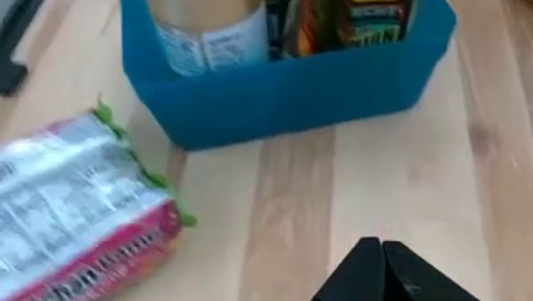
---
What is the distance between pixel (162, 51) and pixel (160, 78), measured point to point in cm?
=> 2.2 cm
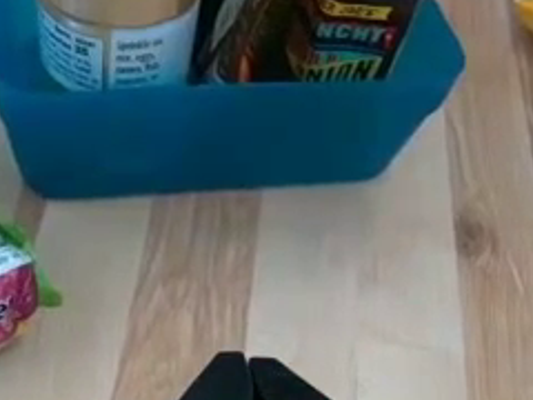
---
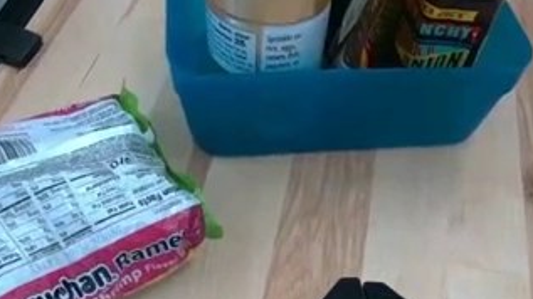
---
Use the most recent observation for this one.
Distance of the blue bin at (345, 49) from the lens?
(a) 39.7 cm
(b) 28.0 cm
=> (b)
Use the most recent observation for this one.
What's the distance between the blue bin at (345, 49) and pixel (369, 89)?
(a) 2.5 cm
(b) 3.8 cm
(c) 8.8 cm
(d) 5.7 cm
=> (a)
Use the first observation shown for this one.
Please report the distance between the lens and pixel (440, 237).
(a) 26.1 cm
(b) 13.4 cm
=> (a)
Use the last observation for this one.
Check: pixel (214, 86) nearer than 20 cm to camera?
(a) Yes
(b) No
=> (b)
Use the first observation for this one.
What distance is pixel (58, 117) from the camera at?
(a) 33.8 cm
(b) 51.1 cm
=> (a)
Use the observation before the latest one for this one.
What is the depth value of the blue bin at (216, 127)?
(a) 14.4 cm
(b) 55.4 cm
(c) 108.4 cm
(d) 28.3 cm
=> (d)
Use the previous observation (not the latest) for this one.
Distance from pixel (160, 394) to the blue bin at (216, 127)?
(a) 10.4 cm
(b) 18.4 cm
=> (a)
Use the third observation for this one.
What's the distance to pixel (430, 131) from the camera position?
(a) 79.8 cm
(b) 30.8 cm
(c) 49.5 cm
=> (b)
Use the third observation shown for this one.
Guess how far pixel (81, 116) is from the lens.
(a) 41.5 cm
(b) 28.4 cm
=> (b)
